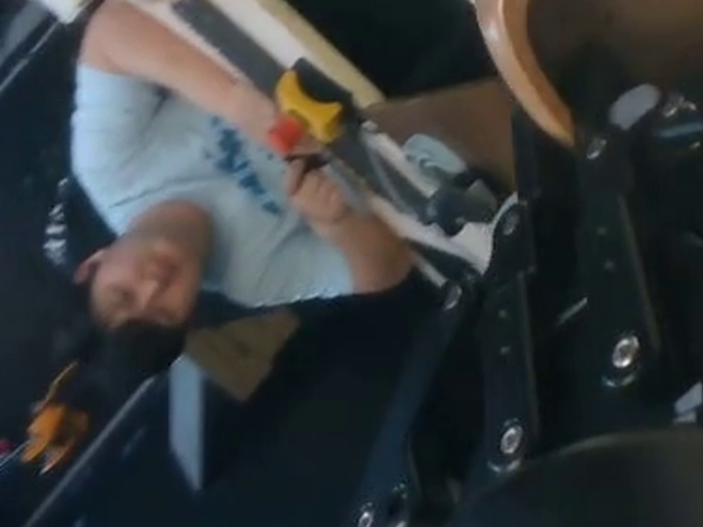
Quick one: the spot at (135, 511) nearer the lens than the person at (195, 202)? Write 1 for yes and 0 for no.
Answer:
0
